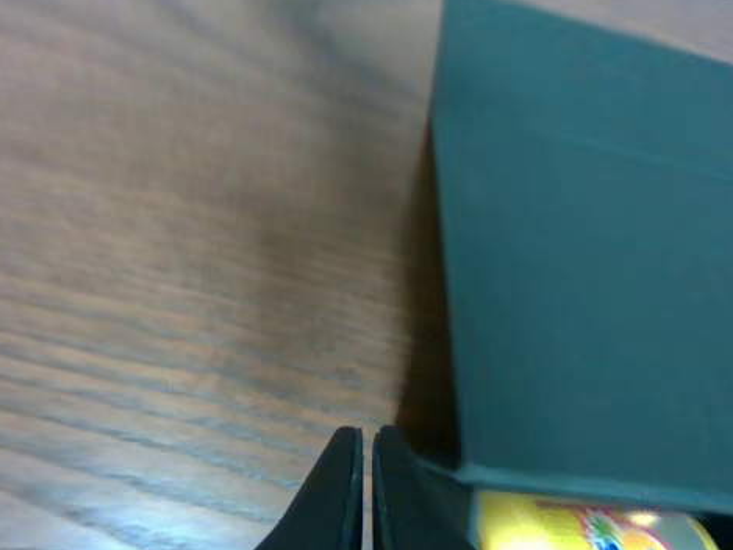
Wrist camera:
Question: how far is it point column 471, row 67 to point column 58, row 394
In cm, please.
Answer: ~24.1 cm

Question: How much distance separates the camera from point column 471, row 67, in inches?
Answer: ~10.3 in

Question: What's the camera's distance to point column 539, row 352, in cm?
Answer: ~16.9 cm

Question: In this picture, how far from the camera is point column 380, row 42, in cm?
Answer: ~25.4 cm

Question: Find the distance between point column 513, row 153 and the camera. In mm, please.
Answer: ~241 mm

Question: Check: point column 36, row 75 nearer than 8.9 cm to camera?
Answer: No

